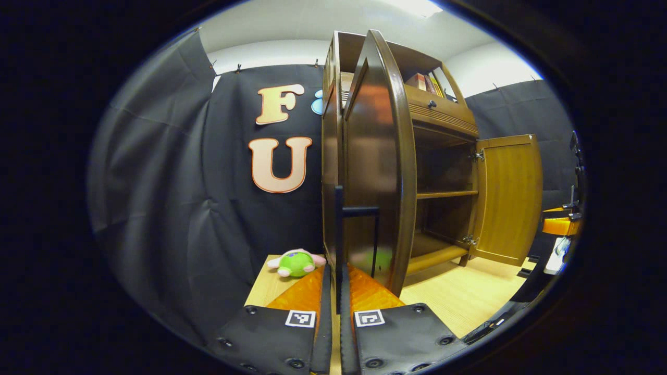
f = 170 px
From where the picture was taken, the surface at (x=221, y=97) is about 28 inches away.
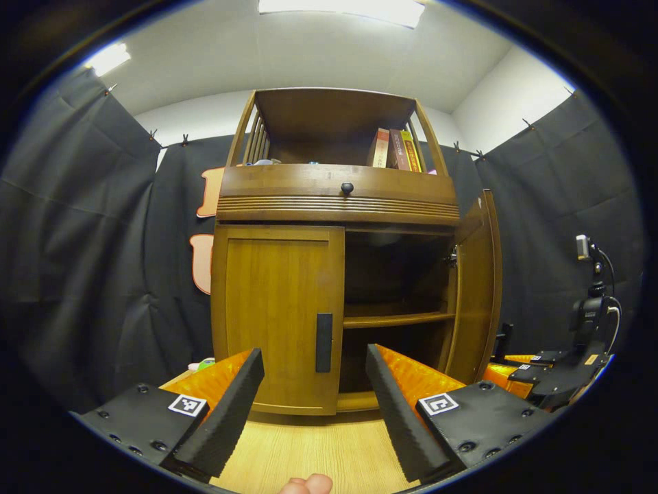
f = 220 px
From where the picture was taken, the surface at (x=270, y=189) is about 18 inches away.
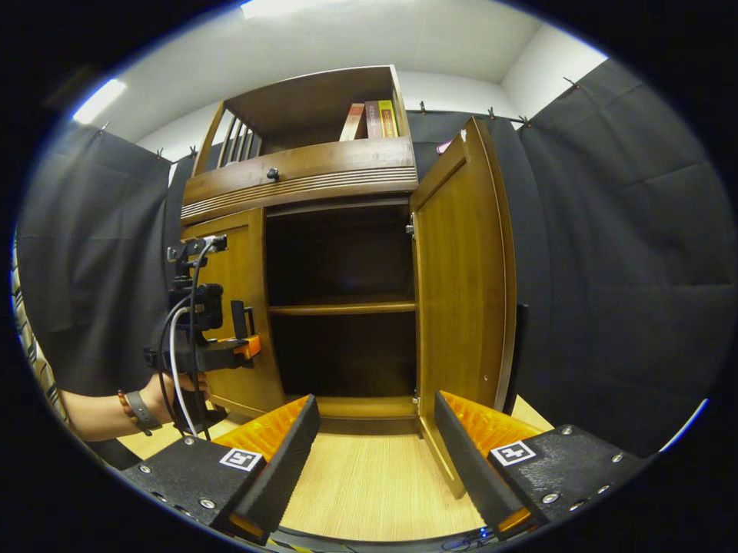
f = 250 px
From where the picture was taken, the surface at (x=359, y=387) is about 25 inches away.
